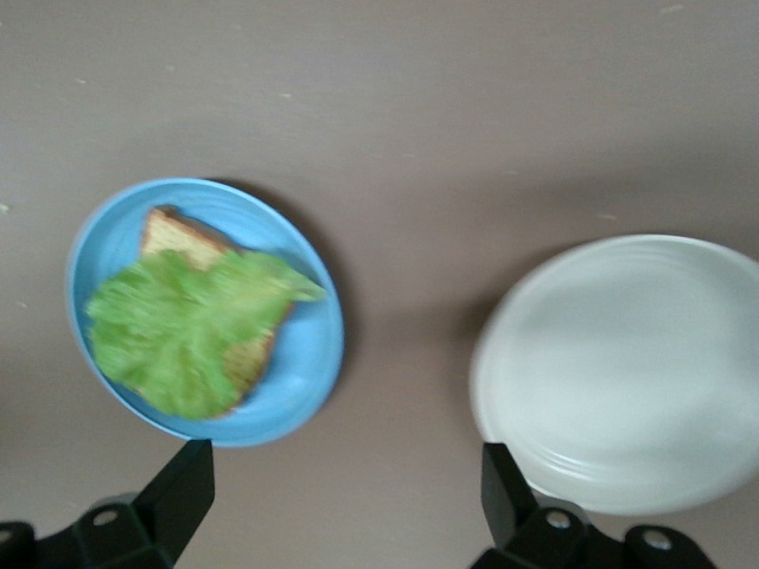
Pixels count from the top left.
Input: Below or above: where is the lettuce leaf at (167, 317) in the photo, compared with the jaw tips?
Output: above
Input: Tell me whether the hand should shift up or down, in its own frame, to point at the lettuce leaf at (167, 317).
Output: up
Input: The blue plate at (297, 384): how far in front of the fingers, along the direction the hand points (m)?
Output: 0.170 m
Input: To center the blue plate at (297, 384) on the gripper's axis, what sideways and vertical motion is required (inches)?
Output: 2.0 in left and 1.3 in down
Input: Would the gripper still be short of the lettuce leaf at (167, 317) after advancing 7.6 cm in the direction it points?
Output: yep
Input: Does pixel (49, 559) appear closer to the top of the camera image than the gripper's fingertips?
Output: nope
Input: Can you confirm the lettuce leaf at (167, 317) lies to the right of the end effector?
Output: nope
